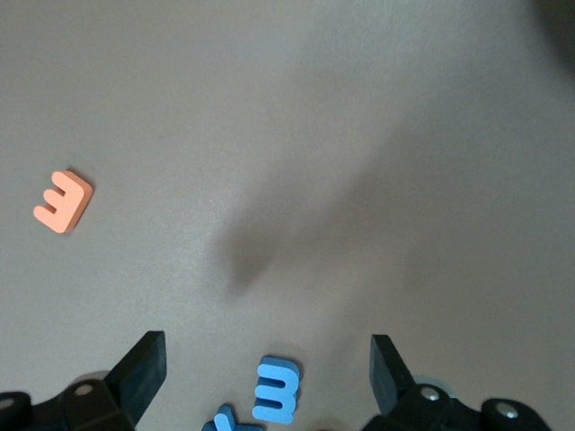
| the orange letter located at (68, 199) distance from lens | 19cm. |
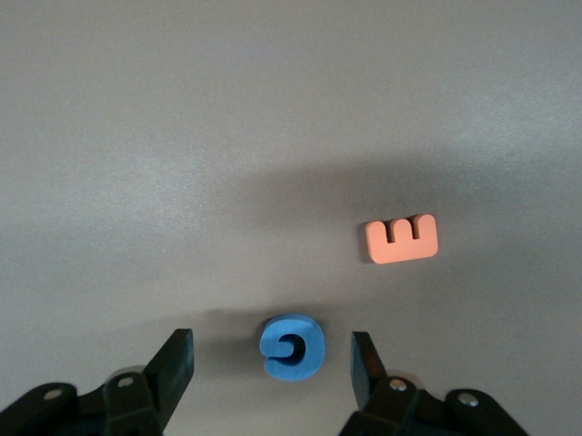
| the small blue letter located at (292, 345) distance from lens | 17cm. |
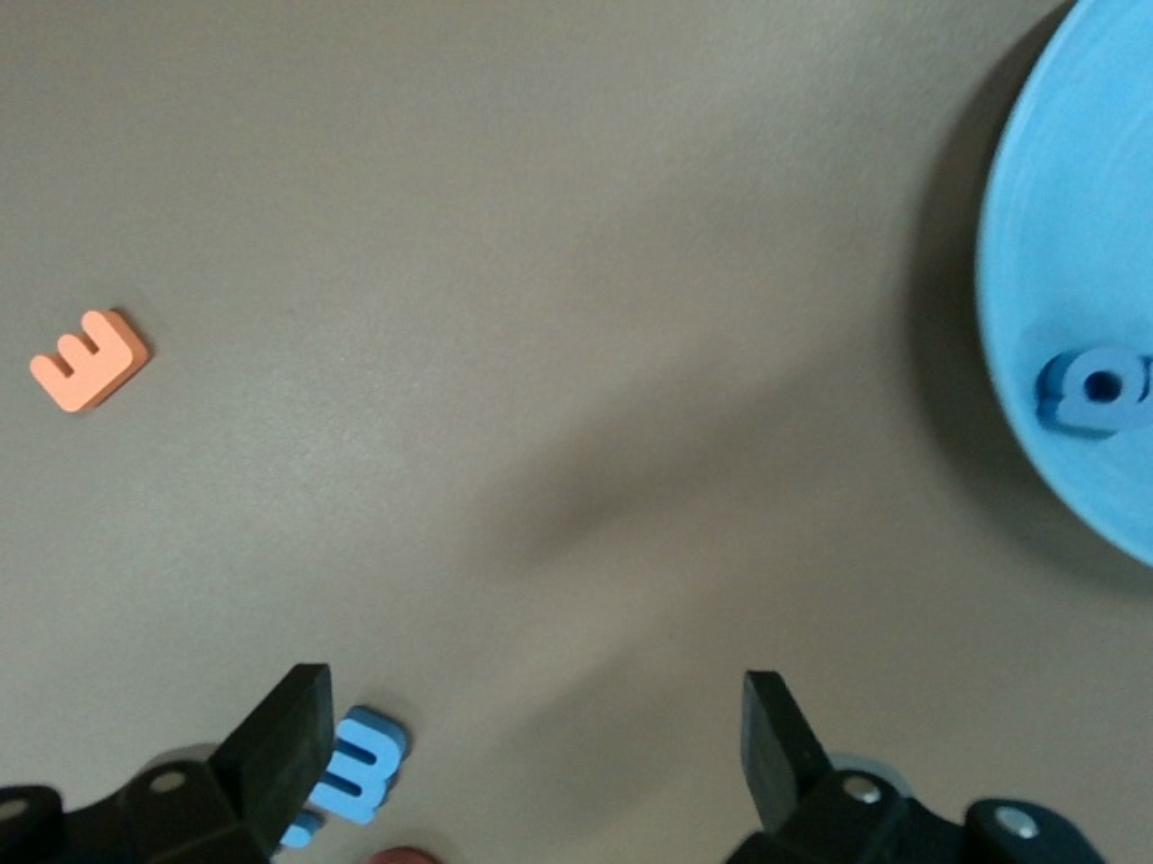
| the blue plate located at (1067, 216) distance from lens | 20cm. |
